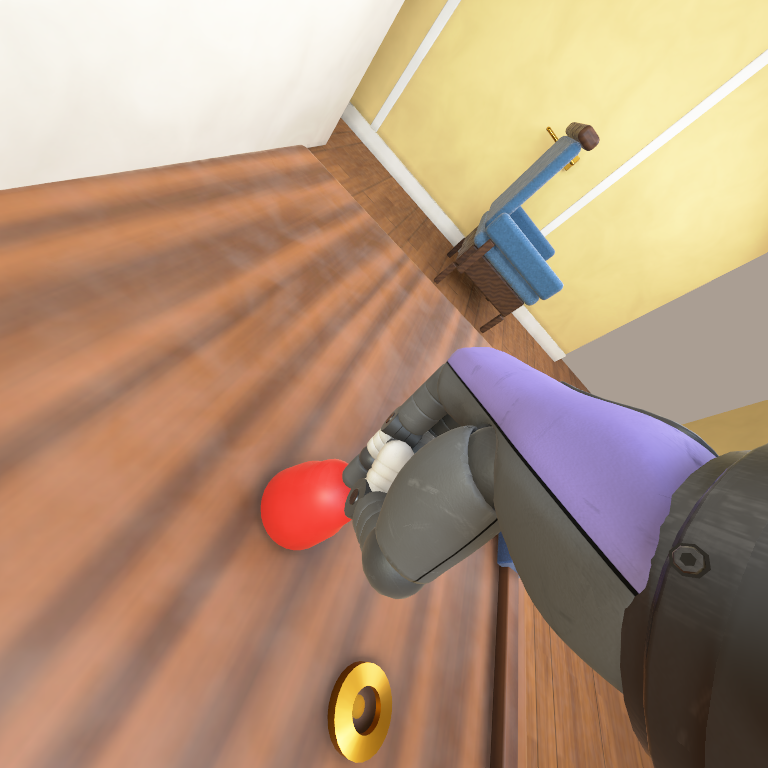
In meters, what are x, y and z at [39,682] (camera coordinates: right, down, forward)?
(-0.145, 0.125, 0.134)

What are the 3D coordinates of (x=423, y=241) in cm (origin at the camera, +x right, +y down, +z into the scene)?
(36.2, -130.6, 292.3)

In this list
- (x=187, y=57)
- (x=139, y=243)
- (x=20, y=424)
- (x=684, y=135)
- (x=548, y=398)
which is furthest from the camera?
(x=684, y=135)

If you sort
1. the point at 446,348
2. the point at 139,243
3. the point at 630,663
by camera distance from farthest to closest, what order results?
the point at 446,348 → the point at 139,243 → the point at 630,663

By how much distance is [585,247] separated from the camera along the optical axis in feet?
10.08

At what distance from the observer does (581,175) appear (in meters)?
2.76

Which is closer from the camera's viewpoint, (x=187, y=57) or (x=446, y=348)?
(x=446, y=348)

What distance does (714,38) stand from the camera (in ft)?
6.96

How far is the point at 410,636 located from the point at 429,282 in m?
0.49

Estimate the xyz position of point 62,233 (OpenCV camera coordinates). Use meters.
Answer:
(-0.219, -0.103, 0.218)

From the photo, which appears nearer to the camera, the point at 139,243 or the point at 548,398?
the point at 548,398

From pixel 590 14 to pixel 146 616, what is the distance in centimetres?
372.4

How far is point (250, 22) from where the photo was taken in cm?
117.7

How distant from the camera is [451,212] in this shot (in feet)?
10.64

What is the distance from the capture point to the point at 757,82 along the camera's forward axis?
7.142 ft

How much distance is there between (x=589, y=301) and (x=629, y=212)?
845 mm

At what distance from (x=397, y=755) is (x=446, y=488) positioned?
0.25m

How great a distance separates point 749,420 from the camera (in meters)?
3.46

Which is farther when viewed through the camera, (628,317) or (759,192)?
(628,317)

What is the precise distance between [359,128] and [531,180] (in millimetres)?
1865

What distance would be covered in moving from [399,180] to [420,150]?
0.31 meters

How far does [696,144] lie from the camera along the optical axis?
2.44 meters

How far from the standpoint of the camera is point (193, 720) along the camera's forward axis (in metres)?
0.16
